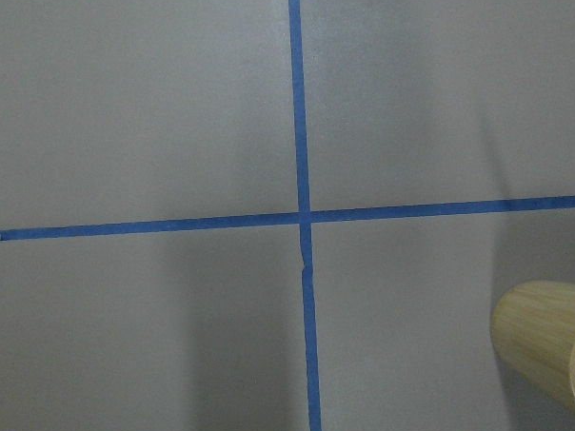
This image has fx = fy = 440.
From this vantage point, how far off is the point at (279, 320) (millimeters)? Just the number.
383
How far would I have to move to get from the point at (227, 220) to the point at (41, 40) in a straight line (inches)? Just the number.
10.0
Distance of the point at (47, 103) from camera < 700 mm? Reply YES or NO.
YES
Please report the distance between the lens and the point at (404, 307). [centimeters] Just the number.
37.2
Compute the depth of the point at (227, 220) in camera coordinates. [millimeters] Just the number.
394
